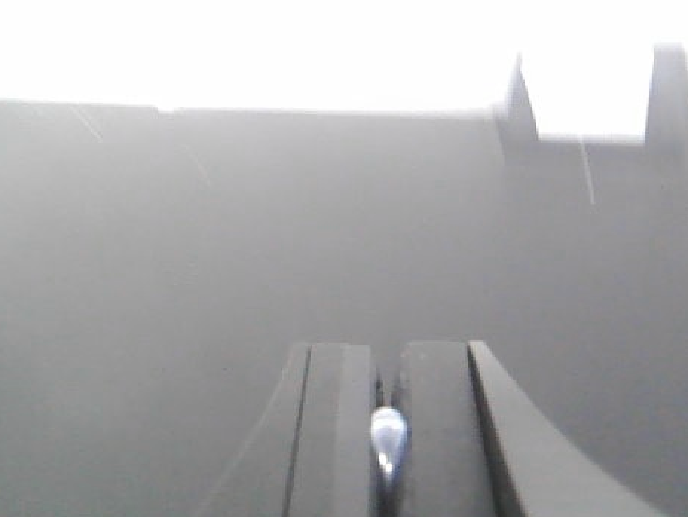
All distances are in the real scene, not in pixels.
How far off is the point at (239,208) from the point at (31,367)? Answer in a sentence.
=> The direct distance between the point at (31,367) and the point at (239,208) works out to 20.5 centimetres.
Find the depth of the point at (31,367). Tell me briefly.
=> The point at (31,367) sits 47.6 centimetres from the camera.
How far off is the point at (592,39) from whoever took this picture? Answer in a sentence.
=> The camera's distance to the point at (592,39) comes out to 60.1 centimetres.
